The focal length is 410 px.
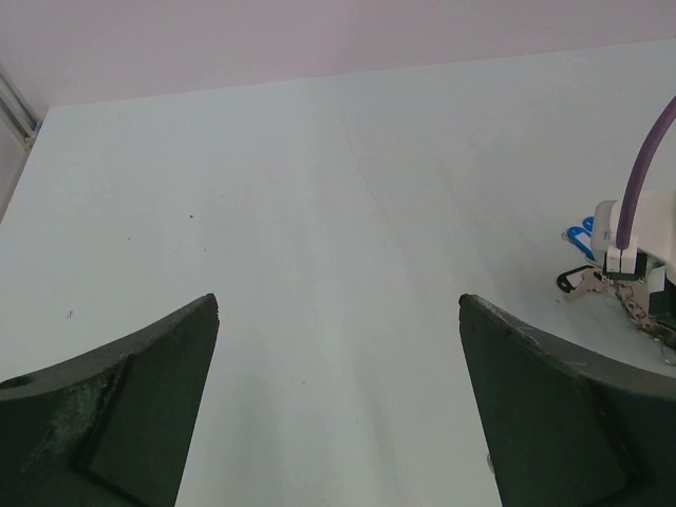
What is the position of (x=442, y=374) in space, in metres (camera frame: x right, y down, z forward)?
(0.087, 0.102, 0.359)

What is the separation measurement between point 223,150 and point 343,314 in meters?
0.29

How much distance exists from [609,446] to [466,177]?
1.540 ft

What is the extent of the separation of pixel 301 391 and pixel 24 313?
0.927 feet

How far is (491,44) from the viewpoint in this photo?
644 millimetres

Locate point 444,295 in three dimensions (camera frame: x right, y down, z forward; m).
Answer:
(0.101, 0.038, 0.407)

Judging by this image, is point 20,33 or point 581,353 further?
point 20,33

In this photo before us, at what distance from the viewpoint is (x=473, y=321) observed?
0.436ft

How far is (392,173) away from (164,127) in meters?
0.32

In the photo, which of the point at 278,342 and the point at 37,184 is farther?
the point at 37,184

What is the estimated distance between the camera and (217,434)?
13.04 inches

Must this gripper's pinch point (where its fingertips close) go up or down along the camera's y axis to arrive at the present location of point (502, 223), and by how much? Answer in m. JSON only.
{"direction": "up", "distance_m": 0.055}

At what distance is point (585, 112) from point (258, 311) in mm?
529

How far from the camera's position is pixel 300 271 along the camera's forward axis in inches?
16.73

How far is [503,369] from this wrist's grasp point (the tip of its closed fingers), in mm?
61

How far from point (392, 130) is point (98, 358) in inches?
20.58

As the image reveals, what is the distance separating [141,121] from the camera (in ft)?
1.89

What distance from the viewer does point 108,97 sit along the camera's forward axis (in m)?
0.60

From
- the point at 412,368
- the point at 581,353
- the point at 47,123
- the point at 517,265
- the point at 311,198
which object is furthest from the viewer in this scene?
the point at 47,123

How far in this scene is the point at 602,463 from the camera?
6.8cm

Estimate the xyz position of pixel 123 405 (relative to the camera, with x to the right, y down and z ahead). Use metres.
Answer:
(-0.045, 0.031, 0.084)

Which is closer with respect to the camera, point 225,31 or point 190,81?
point 225,31

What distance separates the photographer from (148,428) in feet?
0.31

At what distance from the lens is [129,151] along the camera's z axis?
53.9 cm

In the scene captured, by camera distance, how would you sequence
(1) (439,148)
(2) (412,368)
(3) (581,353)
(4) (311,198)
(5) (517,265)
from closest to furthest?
(3) (581,353) < (2) (412,368) < (5) (517,265) < (4) (311,198) < (1) (439,148)

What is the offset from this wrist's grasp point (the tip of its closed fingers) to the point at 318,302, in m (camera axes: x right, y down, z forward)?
(-0.021, 0.027, 0.254)

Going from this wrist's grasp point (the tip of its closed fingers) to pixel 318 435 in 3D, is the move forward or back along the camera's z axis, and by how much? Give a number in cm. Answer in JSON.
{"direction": "forward", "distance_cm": 18.1}
